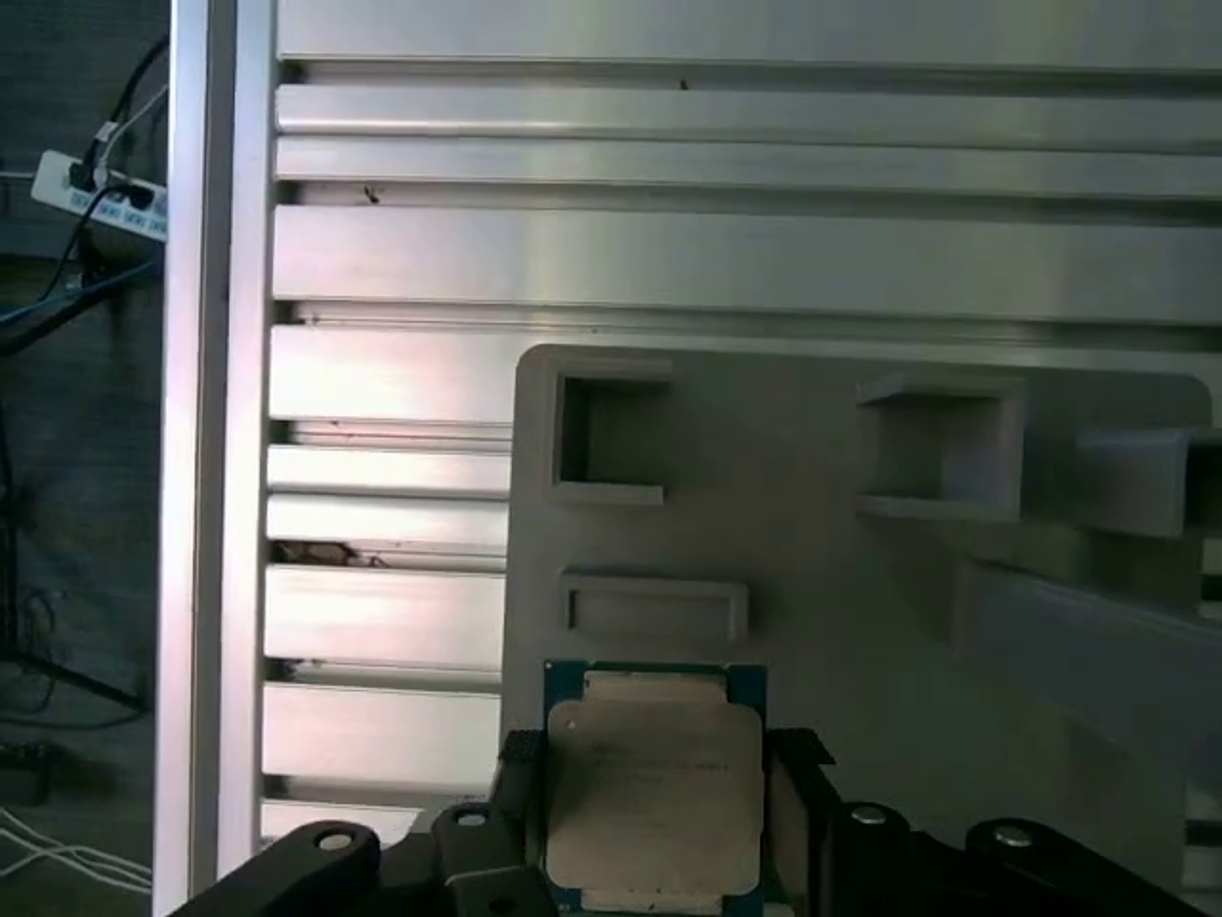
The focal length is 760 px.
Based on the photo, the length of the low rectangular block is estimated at 5 cm.
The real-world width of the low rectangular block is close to 2 cm.
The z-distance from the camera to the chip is 15 cm.
